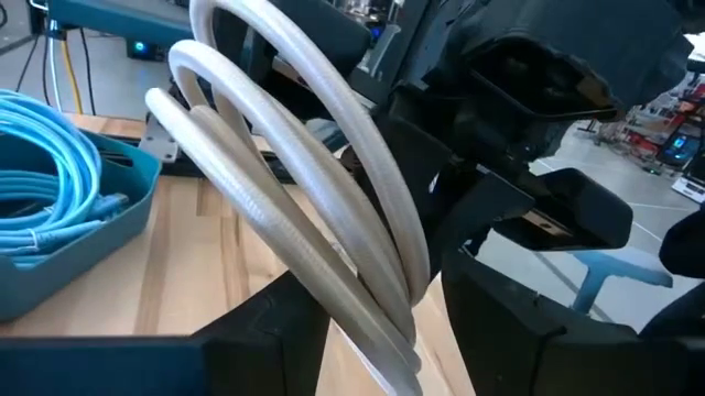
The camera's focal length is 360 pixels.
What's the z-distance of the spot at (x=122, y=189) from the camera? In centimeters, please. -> 40.1 cm, roughly.
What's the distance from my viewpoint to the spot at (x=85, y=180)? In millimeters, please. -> It's roughly 345 mm from the lens.
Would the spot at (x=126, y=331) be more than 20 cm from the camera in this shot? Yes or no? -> yes
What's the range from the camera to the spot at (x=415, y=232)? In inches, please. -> Estimated at 3.5 in.
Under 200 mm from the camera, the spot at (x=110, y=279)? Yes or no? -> no
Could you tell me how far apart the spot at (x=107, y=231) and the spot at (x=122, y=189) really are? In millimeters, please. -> Roughly 85 mm in a straight line.
